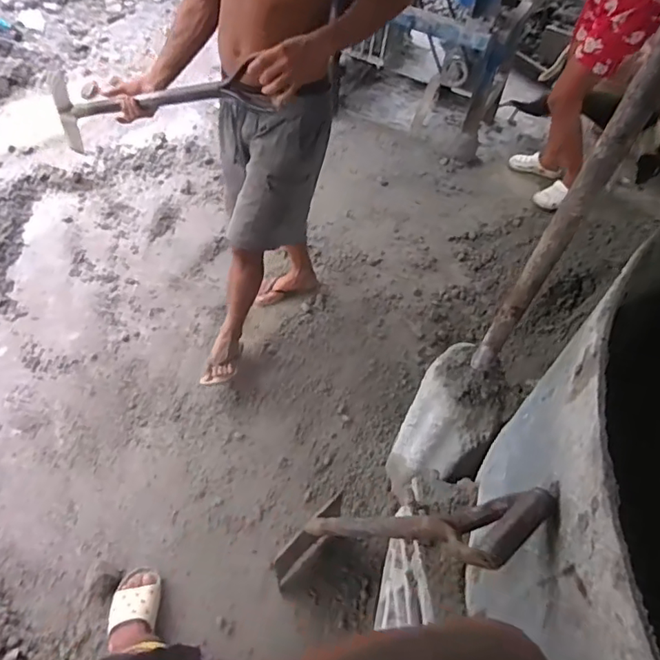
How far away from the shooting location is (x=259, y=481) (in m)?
1.61

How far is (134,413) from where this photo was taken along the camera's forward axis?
1.74 metres

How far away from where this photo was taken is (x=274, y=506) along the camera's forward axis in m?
1.57

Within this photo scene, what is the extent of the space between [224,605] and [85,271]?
1.39 metres

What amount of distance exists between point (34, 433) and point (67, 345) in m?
0.35

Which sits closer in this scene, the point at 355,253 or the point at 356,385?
the point at 356,385

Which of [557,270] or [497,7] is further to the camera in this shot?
[497,7]

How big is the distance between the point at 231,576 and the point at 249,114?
120.8 cm

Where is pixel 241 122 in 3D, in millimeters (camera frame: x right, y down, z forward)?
(-222, -520, 1336)

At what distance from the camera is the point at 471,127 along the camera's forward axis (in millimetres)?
2678

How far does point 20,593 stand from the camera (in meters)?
1.35

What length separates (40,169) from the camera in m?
2.52

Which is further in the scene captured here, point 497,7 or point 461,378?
point 497,7

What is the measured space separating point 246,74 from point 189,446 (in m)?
1.09

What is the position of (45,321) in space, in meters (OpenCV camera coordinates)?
(-1.050, -0.032, 1.967)

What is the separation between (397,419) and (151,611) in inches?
35.99

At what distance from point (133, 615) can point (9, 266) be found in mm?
1470

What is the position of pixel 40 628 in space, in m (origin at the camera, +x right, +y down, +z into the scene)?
(-0.711, 0.734, 1.309)

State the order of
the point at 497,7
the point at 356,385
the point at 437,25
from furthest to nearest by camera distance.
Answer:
the point at 437,25
the point at 497,7
the point at 356,385

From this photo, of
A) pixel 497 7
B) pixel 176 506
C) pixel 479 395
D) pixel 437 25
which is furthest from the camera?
pixel 437 25

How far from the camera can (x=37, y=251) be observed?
218.7cm

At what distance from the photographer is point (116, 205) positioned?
95.18 inches

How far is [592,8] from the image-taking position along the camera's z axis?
2.14 metres
